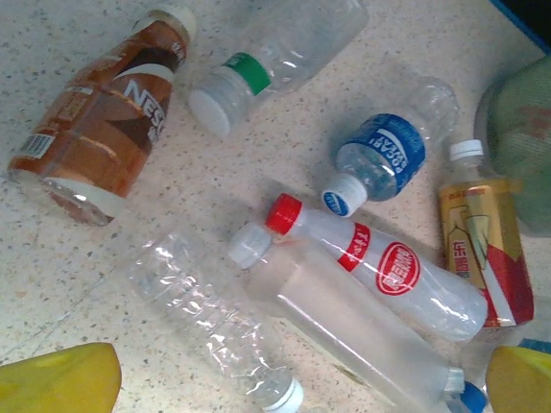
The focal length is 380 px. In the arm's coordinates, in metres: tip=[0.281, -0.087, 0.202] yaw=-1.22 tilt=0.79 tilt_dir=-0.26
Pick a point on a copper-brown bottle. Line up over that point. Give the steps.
Copper-brown bottle: at (83, 156)
Where the gripper would land: (163, 313)
Gap right in the image: about -0.055 m
Gap up in the image: about 0.084 m
Image right, in the arm's axes = (cos(yaw), sin(yaw)) = (cos(-1.22), sin(-1.22)) = (0.344, -0.939)
Image up, in the arm's axes = (-sin(yaw), cos(yaw)) = (0.939, 0.344)
Move = gap right * image right + gap up * image up = -0.055 * (0.344, -0.939) + 0.084 * (0.939, 0.344) = (0.060, 0.081) m
Goal = tip + move = (0.281, -0.087) + (0.060, 0.081) = (0.341, -0.006) m
Length of the move = sqrt(0.060^2 + 0.081^2) = 0.101 m
Already lined up (within 0.02 m)? 0.101 >= 0.02, so no
